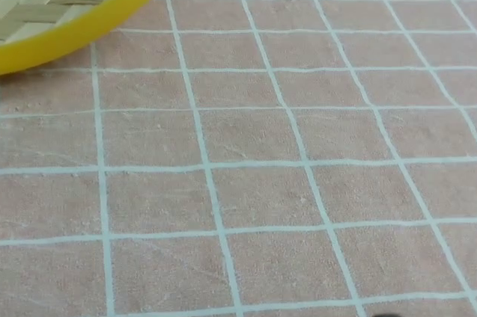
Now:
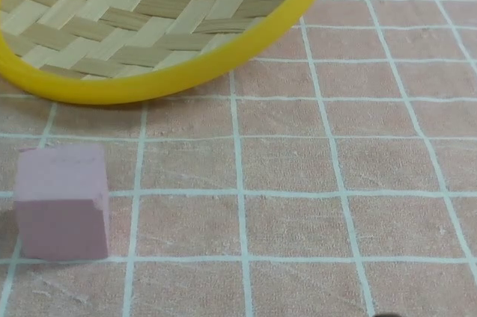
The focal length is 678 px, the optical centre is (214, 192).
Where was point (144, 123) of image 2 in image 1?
out of view
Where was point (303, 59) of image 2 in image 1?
[168, 30]
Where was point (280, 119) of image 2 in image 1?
[143, 92]
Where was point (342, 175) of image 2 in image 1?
[206, 147]
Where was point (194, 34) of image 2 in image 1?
[49, 4]
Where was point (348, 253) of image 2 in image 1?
[212, 226]
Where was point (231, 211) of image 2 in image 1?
[91, 188]
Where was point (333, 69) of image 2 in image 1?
[198, 39]
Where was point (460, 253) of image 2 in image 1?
[319, 221]
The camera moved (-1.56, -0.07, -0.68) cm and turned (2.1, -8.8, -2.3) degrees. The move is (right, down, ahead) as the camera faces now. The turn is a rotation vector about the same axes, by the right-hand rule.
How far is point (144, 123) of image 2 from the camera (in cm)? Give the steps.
Match in image 1: out of view, so can't triangulate
Depth ≈ 35.3 cm
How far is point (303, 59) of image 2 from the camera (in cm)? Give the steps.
Match in image 1: (168, 30)
Lens distortion: small
Without the rotation = (168, 30) rotated by (-2.1, 8.8, 2.3) degrees = (278, 56)
Shift in x = 278 - 303 = -25 px
Pixels from centre = 278 - 214 = 64 px
Depth = (focal length * move right - pixels from centre * move ahead) / shift = (678 * (-1.56) - 64 * (-0.68)) / (-25) = (-1057.68 - (-43.52)) / (-25) = -1014.16 / (-25) = 40.6 cm
